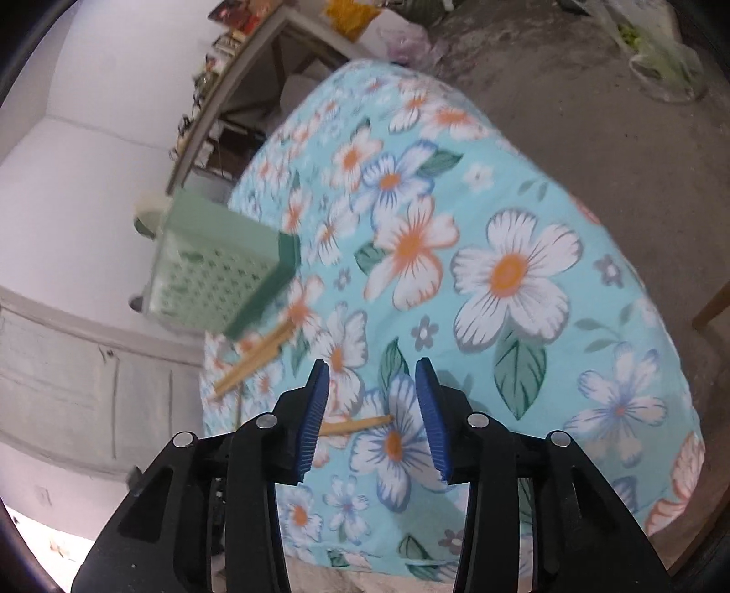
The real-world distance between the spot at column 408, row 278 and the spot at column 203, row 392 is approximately 40 cm.
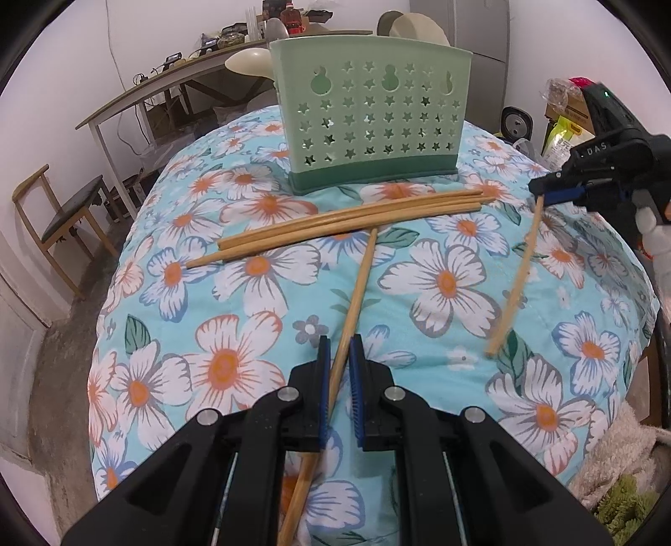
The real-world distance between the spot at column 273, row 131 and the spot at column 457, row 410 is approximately 38 cm.
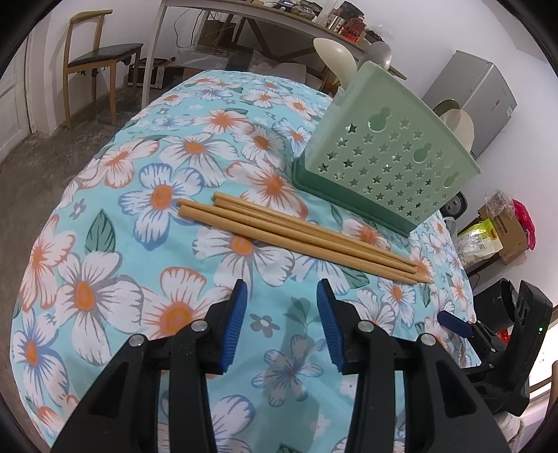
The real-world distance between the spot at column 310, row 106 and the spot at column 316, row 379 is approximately 40 cm.
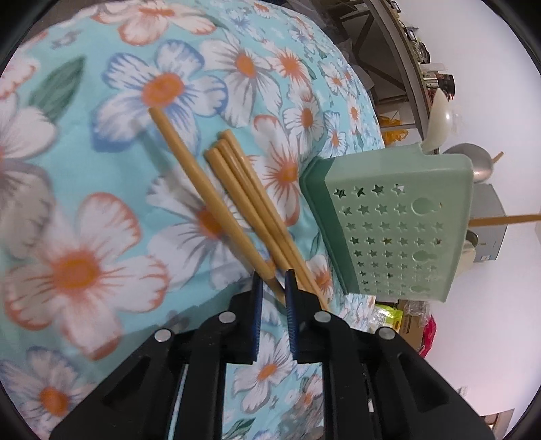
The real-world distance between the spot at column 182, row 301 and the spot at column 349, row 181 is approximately 14 cm.
